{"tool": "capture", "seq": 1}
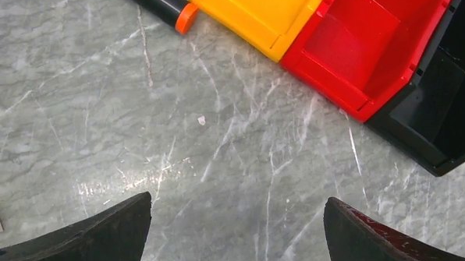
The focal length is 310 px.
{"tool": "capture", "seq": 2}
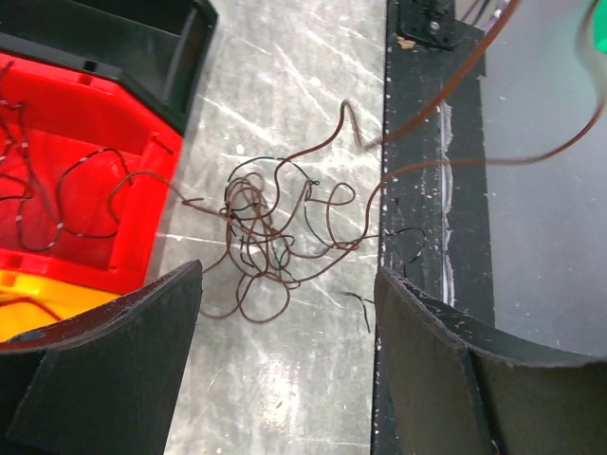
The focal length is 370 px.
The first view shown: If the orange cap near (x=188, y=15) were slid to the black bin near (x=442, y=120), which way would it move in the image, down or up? Down
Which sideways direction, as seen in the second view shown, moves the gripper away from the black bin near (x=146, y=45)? Right
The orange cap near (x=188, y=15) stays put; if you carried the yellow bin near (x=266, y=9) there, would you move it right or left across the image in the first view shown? Left
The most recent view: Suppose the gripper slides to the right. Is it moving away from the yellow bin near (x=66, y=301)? Yes
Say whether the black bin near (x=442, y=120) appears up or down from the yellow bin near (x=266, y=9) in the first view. Down
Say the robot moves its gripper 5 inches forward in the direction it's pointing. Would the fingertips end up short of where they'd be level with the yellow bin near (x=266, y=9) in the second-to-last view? Yes
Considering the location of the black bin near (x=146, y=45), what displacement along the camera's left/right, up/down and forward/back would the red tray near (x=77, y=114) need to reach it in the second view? Right 0.6 inches, then up 3.3 inches, then forward 2.9 inches
